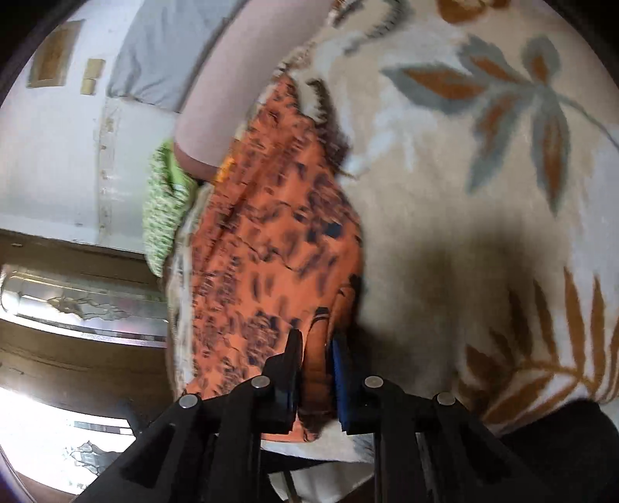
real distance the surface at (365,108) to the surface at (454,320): 16 cm
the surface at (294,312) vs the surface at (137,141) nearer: the surface at (294,312)
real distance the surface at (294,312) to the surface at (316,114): 22 cm
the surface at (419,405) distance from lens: 7 cm
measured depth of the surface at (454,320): 10 cm
